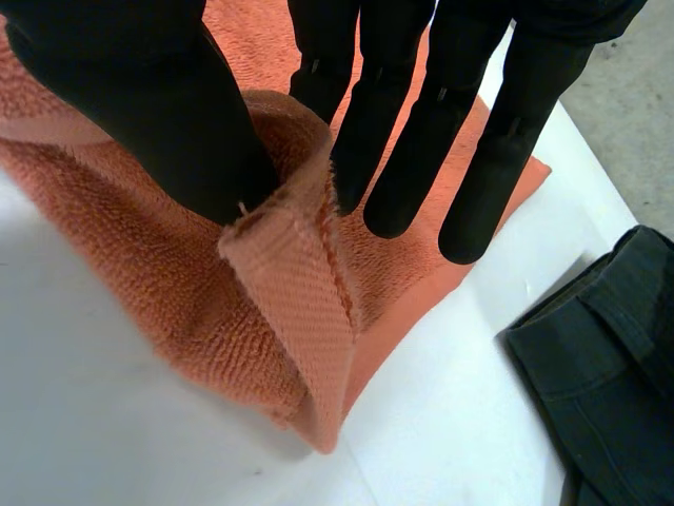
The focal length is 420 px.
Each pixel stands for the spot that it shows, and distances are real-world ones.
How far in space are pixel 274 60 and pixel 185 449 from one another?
17.3 centimetres

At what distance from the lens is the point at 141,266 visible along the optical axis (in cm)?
11.9

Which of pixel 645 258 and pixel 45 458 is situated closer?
pixel 45 458

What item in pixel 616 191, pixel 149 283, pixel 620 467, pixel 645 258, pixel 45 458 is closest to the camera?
pixel 45 458

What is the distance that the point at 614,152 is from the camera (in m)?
0.527

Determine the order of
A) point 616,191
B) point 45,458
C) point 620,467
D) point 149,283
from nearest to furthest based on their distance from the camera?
point 45,458 < point 149,283 < point 620,467 < point 616,191

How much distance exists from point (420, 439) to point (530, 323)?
0.081 m

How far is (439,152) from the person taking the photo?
0.127 m

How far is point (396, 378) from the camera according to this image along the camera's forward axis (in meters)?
0.168

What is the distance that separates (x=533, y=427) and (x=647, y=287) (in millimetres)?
97

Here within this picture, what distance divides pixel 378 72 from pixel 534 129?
0.048 metres

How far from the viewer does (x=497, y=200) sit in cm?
11.8

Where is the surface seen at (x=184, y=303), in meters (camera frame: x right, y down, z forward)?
(-0.044, 0.016, 0.122)

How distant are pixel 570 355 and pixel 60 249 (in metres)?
0.207

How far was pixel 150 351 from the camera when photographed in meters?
0.118

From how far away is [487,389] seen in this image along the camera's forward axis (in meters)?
0.198

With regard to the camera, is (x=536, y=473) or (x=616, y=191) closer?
(x=536, y=473)

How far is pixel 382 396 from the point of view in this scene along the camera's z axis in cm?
16.1

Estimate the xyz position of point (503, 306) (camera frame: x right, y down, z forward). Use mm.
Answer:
(98, 33, 239)

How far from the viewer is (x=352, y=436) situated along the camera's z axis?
0.146 meters

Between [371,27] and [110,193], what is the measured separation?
0.090 metres

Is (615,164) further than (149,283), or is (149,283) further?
(615,164)

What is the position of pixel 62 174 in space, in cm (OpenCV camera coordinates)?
(-7.9, -2.2, 12.0)
